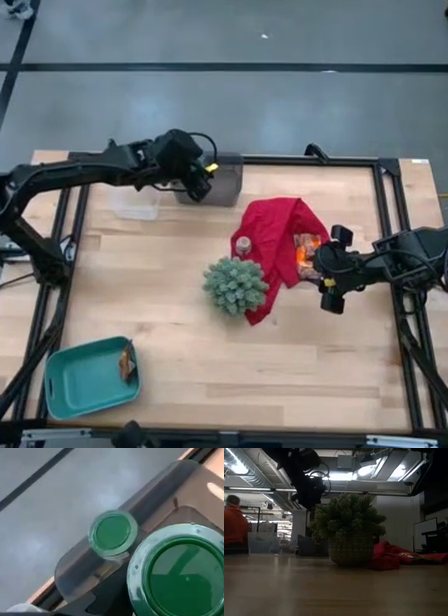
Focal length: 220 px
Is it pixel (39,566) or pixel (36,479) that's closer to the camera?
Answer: pixel (39,566)
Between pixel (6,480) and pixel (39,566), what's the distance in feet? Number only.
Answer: 3
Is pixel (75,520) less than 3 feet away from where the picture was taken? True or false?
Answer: False.
